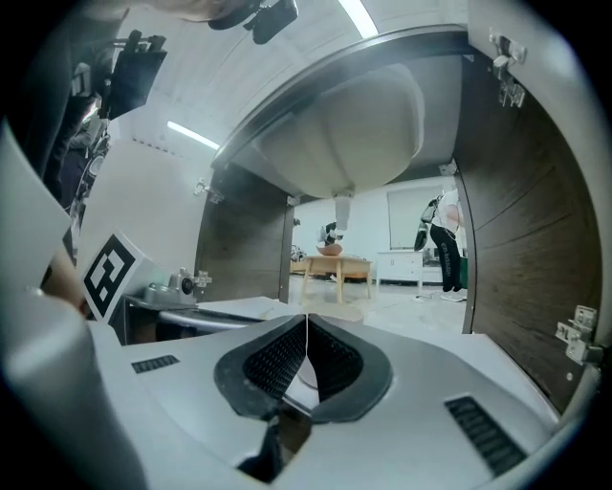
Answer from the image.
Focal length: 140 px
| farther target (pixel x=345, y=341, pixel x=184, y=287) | Pixel x=184, y=287. |
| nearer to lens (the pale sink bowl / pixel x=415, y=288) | The pale sink bowl. |
